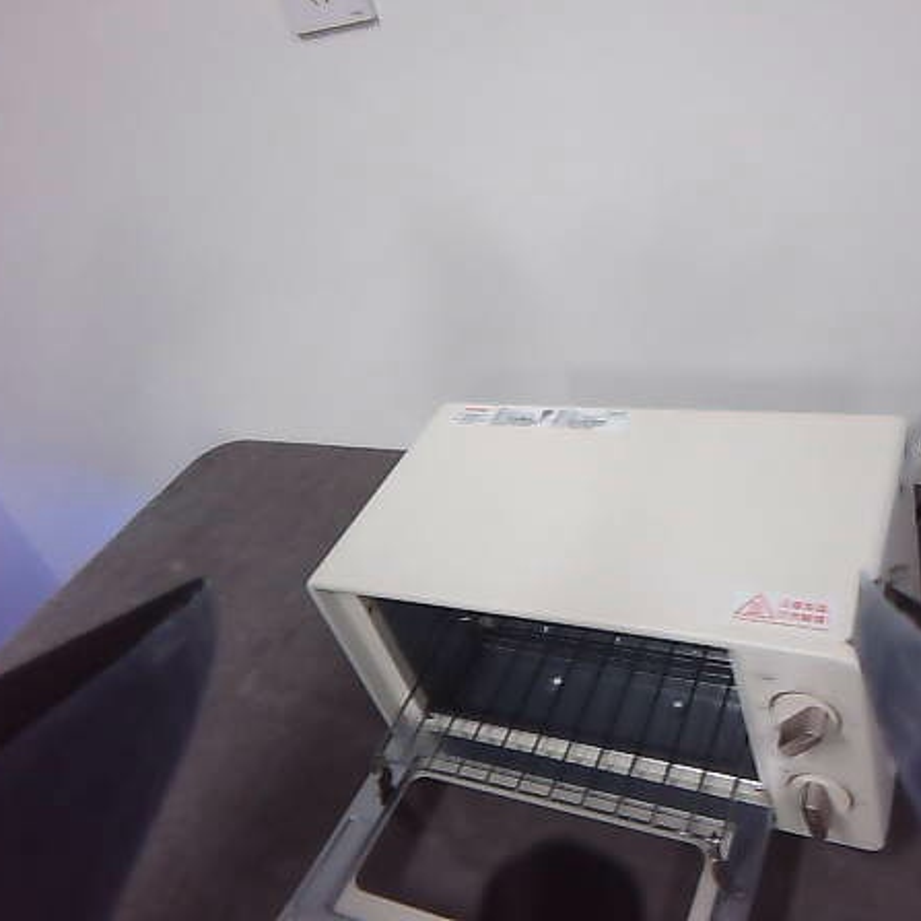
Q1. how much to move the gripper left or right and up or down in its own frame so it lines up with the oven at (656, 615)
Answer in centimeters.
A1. right 6.0 centimeters and down 21.7 centimeters

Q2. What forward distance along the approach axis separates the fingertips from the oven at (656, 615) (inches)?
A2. ~13.5 inches

